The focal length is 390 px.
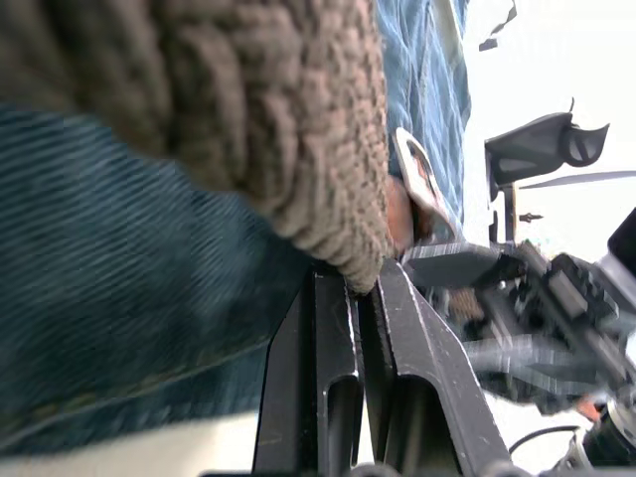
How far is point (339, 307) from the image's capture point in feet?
0.227

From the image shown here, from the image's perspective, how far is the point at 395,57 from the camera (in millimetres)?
197

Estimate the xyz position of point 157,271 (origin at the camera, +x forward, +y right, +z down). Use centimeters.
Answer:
(8.0, -3.3, 0.7)

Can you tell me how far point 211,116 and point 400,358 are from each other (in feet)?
0.144

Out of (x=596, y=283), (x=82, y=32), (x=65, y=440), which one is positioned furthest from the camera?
(x=596, y=283)

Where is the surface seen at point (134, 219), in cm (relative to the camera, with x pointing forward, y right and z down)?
(7.5, -3.6, -0.4)

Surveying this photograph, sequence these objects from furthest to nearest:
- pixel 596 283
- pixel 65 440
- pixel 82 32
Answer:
pixel 596 283
pixel 65 440
pixel 82 32

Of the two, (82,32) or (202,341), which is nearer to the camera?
(82,32)

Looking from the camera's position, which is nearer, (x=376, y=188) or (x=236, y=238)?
(x=376, y=188)

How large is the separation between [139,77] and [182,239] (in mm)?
48

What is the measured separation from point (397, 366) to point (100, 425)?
0.184 ft

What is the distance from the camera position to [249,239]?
100mm

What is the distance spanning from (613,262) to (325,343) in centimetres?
16.6

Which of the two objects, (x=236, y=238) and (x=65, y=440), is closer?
(x=65, y=440)

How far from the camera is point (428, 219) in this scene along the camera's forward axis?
17.0 centimetres

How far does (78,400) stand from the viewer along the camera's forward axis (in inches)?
2.70

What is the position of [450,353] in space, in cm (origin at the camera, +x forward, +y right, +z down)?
(6.4, 2.2, 1.9)

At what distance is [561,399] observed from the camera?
16.3 cm

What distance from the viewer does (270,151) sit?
0.053 meters

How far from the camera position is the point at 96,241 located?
70mm

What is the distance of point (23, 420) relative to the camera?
6.2cm

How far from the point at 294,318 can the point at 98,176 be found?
0.043 meters
